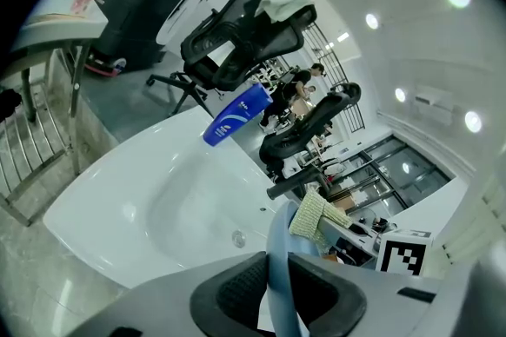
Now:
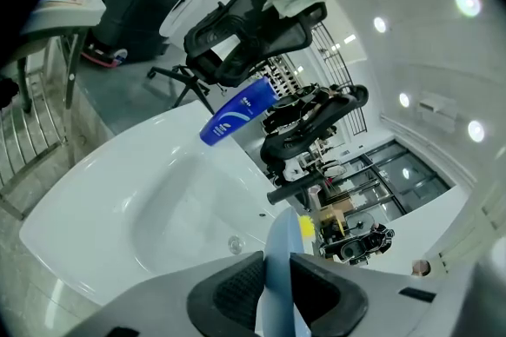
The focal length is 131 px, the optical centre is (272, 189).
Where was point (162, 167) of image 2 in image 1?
[171, 165]
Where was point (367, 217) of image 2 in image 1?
[369, 213]
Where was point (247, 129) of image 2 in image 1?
[245, 129]
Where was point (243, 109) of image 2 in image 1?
[241, 112]
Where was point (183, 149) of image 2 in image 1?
[186, 152]
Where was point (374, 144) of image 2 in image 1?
[372, 140]
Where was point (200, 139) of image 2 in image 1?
[203, 140]
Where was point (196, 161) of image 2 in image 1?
[200, 161]
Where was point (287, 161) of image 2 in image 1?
[285, 160]
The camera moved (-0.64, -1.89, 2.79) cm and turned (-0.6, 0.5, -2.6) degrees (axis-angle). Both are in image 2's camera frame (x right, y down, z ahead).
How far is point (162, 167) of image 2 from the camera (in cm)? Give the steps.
In image 1: (171, 165)
Lens distortion: too large to triangulate
Estimated depth ≈ 16.9 cm
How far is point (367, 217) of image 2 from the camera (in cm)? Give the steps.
In image 1: (369, 213)
Lens distortion: too large to triangulate
Estimated depth ≈ 357.0 cm
